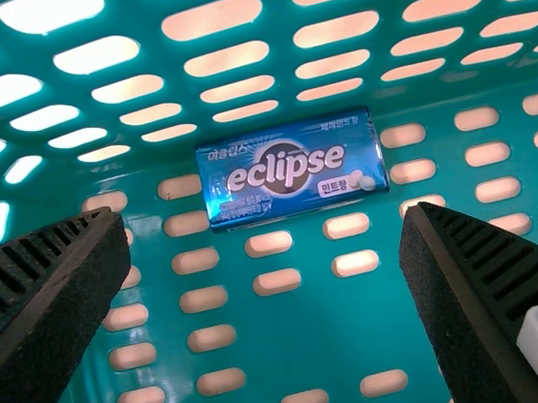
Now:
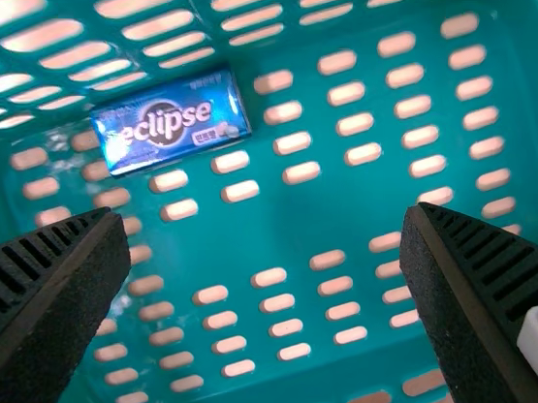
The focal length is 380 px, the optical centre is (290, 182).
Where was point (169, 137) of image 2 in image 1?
[289, 184]
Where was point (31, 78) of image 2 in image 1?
[161, 88]
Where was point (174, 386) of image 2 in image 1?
out of view
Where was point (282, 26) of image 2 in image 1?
[444, 61]
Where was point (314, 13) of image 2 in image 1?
[483, 49]
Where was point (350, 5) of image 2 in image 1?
[520, 45]
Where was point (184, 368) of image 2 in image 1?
out of view
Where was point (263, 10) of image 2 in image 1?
[441, 33]
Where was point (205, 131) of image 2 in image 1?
[333, 180]
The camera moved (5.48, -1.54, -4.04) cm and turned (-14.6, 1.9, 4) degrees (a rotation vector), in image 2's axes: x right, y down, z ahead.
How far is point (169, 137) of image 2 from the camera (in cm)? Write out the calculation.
In image 1: (289, 184)
Lens distortion: small
Corrected for the turn = (289, 184) rotated by (14.6, -1.9, -4) degrees = (273, 86)
Shift in x = 273 - 169 = 104 px
Pixels from centre = 273 - 290 = -17 px
Depth = (focal length * move right - pixels from centre * move ahead) / shift = (380 * 5.48 - (-17) * (-4.04)) / 104 = (2082.4 - 68.68) / 104 = 2013.72 / 104 = 19.4 cm
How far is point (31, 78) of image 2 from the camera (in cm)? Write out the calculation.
In image 1: (161, 88)
Lens distortion: small
Corrected for the turn = (161, 88) rotated by (14.6, -1.9, -4) degrees = (122, -15)
Shift in y = -15 - 78 = -93 px
Pixels from centre = -15 - 182 = -197 px
Depth = (focal length * move down - pixels from centre * move ahead) / shift = (380 * (-1.54) - (-197) * (-4.04)) / (-93) = (-585.2 - 795.88) / (-93) = -1381.08 / (-93) = 14.9 cm
